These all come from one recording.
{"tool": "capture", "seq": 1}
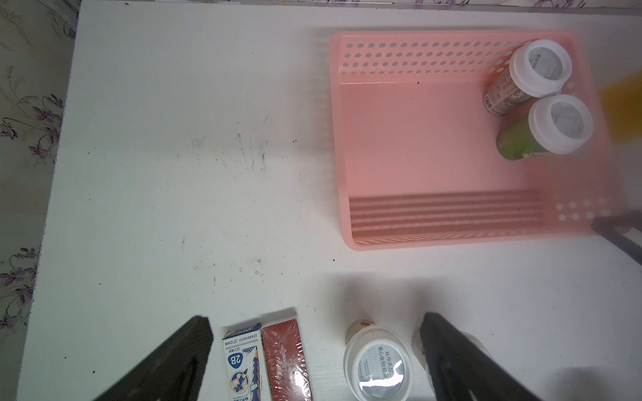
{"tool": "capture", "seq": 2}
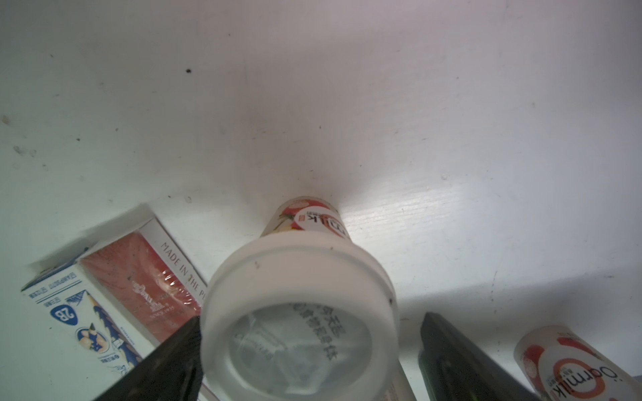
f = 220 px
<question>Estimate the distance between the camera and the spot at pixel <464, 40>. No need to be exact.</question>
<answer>Approximately 11cm.</answer>
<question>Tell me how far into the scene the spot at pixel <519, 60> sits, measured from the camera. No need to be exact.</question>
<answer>Maybe 11cm.</answer>
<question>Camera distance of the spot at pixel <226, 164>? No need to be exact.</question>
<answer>Its depth is about 13cm.</answer>
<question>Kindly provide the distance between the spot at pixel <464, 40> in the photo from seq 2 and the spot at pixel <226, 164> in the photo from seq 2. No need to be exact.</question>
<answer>~13cm</answer>
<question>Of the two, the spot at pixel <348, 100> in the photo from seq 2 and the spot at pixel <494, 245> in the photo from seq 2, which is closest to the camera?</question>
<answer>The spot at pixel <348, 100> in the photo from seq 2 is nearer the lens.</answer>
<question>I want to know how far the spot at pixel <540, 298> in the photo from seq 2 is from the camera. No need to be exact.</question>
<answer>About 16cm.</answer>
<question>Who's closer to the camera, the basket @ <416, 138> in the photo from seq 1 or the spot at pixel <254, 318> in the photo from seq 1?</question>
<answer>The spot at pixel <254, 318> in the photo from seq 1 is closer to the camera.</answer>
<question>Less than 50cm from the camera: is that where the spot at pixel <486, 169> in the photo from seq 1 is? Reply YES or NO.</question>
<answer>YES.</answer>
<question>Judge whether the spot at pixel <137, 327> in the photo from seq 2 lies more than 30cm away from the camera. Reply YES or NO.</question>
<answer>NO.</answer>
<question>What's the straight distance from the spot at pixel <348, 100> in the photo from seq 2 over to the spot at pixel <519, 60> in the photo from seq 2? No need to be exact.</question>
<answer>~8cm</answer>
